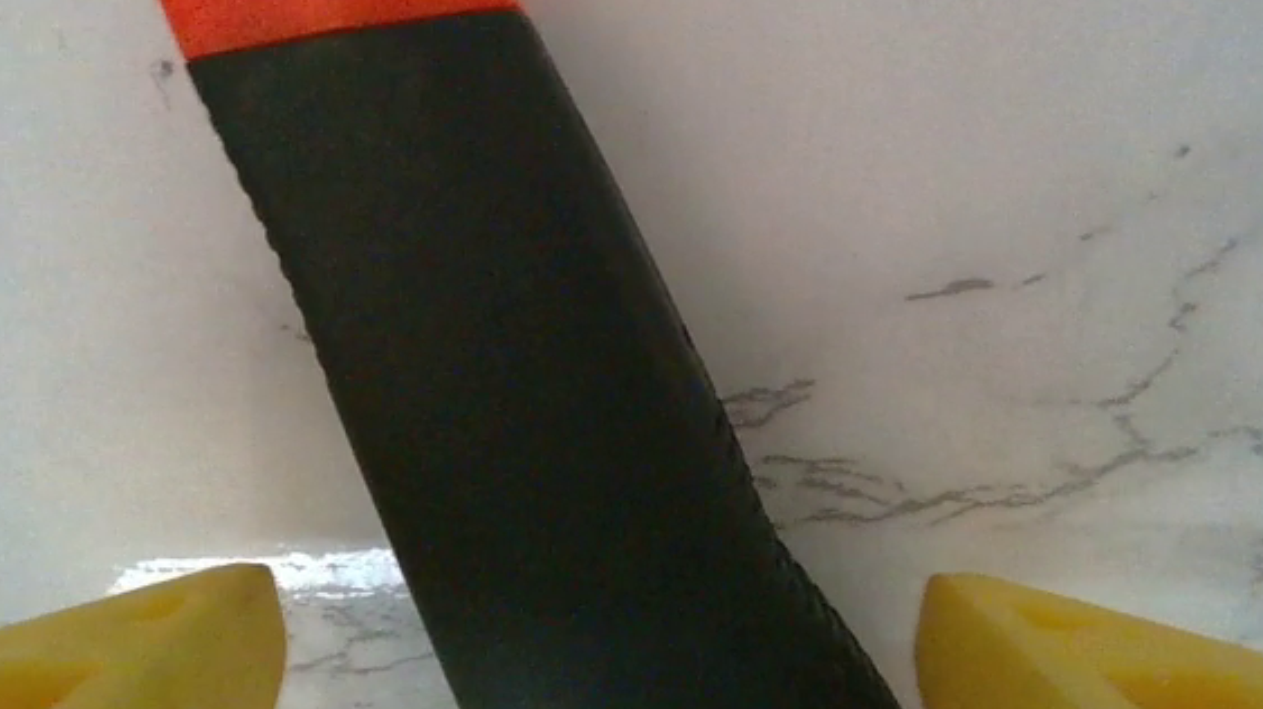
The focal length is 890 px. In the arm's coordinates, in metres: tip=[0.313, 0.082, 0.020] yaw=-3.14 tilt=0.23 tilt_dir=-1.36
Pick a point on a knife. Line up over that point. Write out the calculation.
Knife: pixel (638, 649)
Where the gripper would land: (601, 615)
Gap right in the image ≈ 0.004 m
Gap up in the image ≈ 0.005 m, after correcting for the viewing angle (in raw pixels, the point is below the landing spot)
Image right, in the arm's axes = (cos(yaw), sin(yaw)) = (cos(-3.14), sin(-3.14)) = (-1.000, -0.002)
Image up, in the arm's axes = (-sin(yaw), cos(yaw)) = (0.002, -1.000)
Move = gap right × image right + gap up × image up = 0.004 × (-1.000, -0.002) + 0.005 × (0.002, -1.000) = (-0.004, -0.005) m
Goal = tip + move = (0.313, 0.082) + (-0.004, -0.005) = (0.309, 0.077) m
Distance to move = √((-0.004)² + (-0.005)²) = 0.006 m
Lined up already (within 0.02 m)? 0.006 < 0.02, so yes
